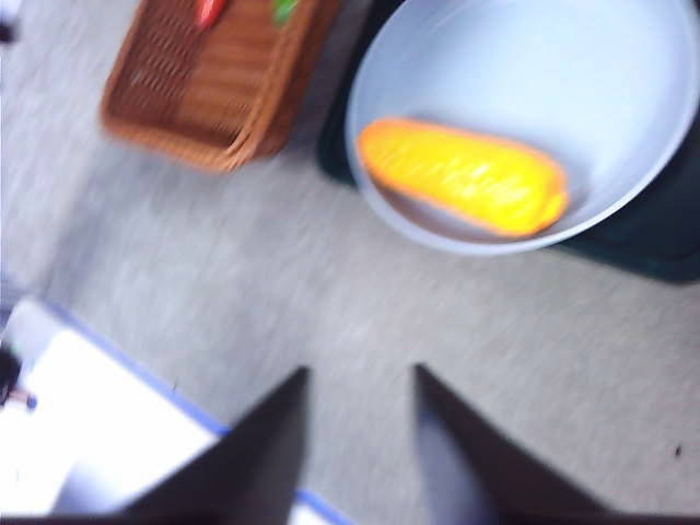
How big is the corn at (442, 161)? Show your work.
True size ≈ 13.0 cm
Edge pixels: (365, 129), (562, 210)
Size in pixels = √((562 − 365)² + (210 − 129)²) = 213 px
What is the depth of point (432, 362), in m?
0.306
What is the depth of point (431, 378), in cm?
10.9
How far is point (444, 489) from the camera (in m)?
0.094
